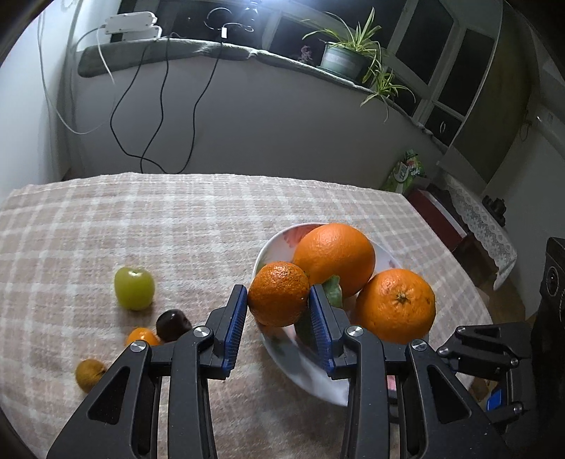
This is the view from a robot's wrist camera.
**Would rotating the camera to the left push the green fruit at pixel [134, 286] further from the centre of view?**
No.

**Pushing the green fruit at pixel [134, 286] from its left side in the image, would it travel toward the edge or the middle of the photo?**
The middle.

